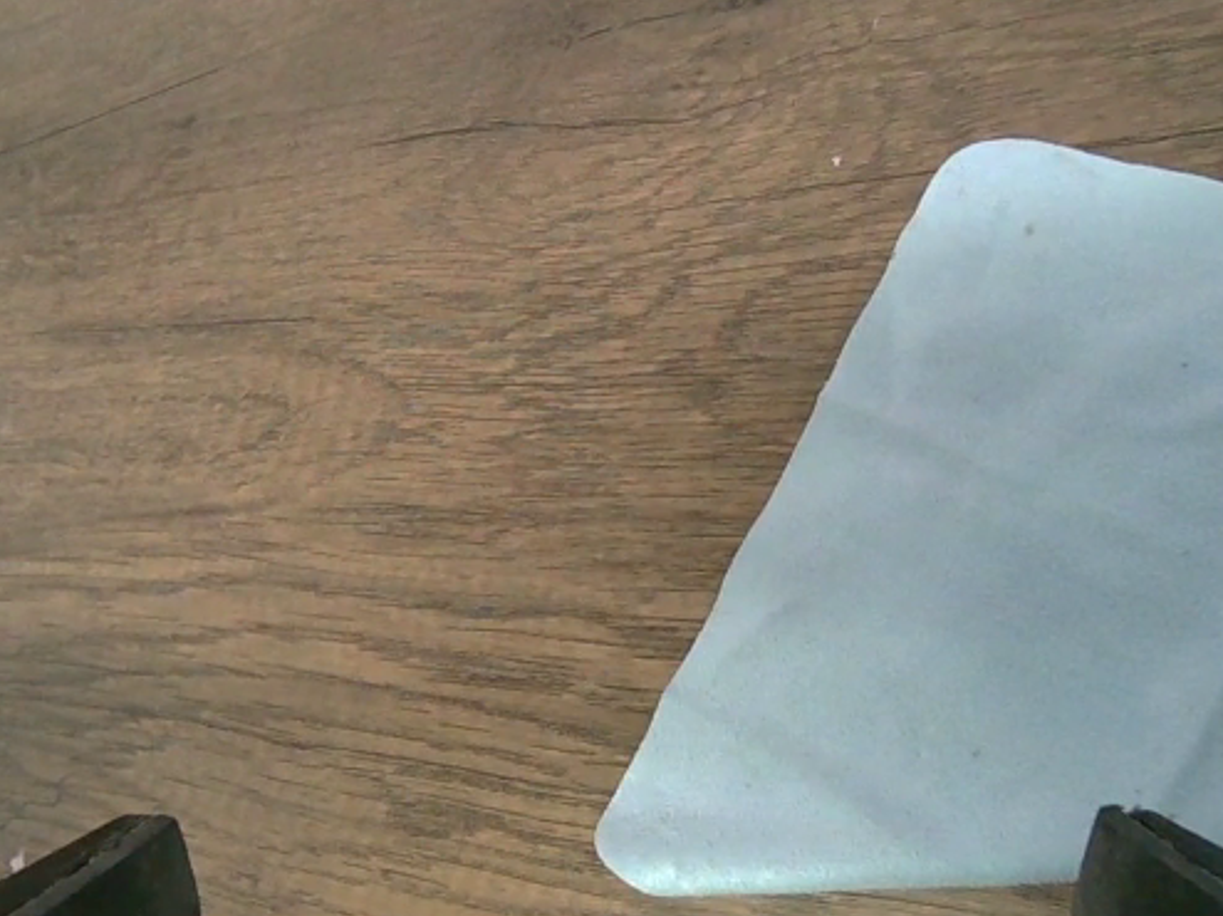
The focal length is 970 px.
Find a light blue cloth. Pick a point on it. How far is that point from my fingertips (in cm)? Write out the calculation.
Where the fingertips would meet: at (635, 871), depth ≈ 9.5 cm
Light blue cloth: at (1095, 573), depth ≈ 14.0 cm
Forward = object depth − fingertip depth = 14.0 − 9.5 = 4.5 cm
Right of the fingertips ≈ 6.8 cm
Down from the fingertips ≈ -2.7 cm
Distance = √(forward² + right² + down²) = √(4.5² + 6.8² + (-2.7)²) = 8.6 cm
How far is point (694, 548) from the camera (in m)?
0.171
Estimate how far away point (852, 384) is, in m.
0.164
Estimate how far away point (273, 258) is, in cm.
24.1
